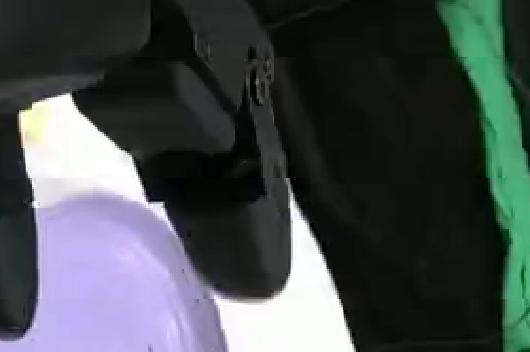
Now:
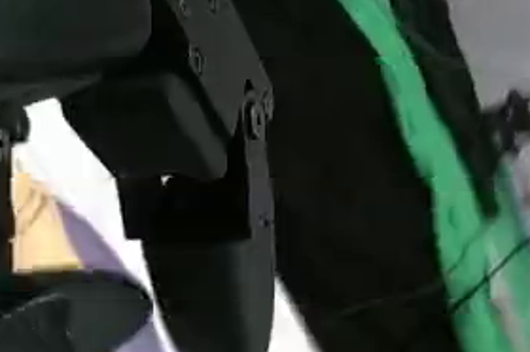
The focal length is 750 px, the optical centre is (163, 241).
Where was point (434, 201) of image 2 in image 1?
[508, 251]
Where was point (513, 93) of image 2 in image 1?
out of view
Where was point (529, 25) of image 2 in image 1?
out of view
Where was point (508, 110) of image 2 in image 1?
out of view
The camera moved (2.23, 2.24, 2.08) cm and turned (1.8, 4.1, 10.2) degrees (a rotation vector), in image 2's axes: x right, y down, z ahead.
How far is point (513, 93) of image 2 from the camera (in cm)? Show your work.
In image 1: out of view, so can't triangulate
Estimated depth ≈ 117.2 cm
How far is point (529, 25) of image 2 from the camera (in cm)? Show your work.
In image 1: out of view, so can't triangulate
Estimated depth ≈ 167.3 cm
